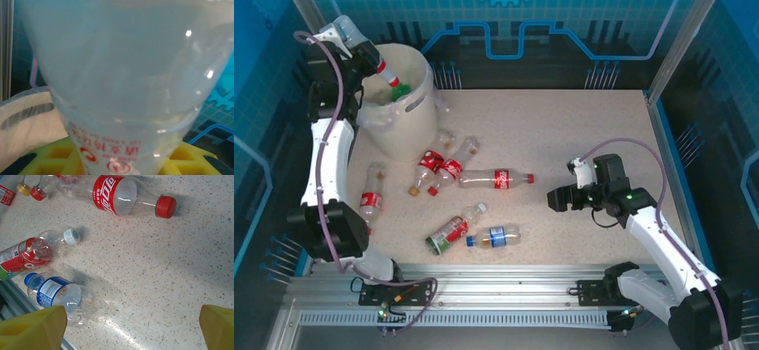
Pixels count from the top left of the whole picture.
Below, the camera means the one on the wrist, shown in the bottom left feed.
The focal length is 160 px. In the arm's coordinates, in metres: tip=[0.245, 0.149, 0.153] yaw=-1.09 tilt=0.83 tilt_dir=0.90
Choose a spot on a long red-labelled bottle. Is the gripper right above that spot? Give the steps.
Long red-labelled bottle: pixel (113, 194)
Where the gripper would land: (175, 305)
Gap right in the image ≈ -0.065 m
Gap up in the image ≈ 0.157 m
Image right, in the arm's axes = (cos(yaw), sin(yaw)) = (cos(-1.09), sin(-1.09)) = (0.462, -0.887)
Image up, in the arm's axes = (-sin(yaw), cos(yaw)) = (0.887, 0.462)
Move = gap right × image right + gap up × image up = -0.065 × (0.462, -0.887) + 0.157 × (0.887, 0.462) = (0.109, 0.130) m
Goal = tip + move = (0.245, 0.149) + (0.109, 0.130) = (0.354, 0.279) m
Length of the move = √(0.109² + 0.130²) = 0.170 m
Lined up (within 0.02 m)? 0.170 ≥ 0.02, so no
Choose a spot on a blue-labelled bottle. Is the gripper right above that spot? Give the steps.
Blue-labelled bottle: pixel (56, 295)
Where the gripper would land: (175, 305)
Gap right in the image ≈ -0.162 m
Gap up in the image ≈ 0.014 m
Image right, in the arm's axes = (cos(yaw), sin(yaw)) = (cos(-1.09), sin(-1.09)) = (0.462, -0.887)
Image up, in the arm's axes = (-sin(yaw), cos(yaw)) = (0.887, 0.462)
Move = gap right × image right + gap up × image up = -0.162 × (0.462, -0.887) + 0.014 × (0.887, 0.462) = (-0.062, 0.150) m
Goal = tip + move = (0.245, 0.149) + (-0.062, 0.150) = (0.183, 0.299) m
Length of the move = √((-0.062)² + 0.150²) = 0.162 m
Lined up (within 0.02 m)? 0.162 ≥ 0.02, so no
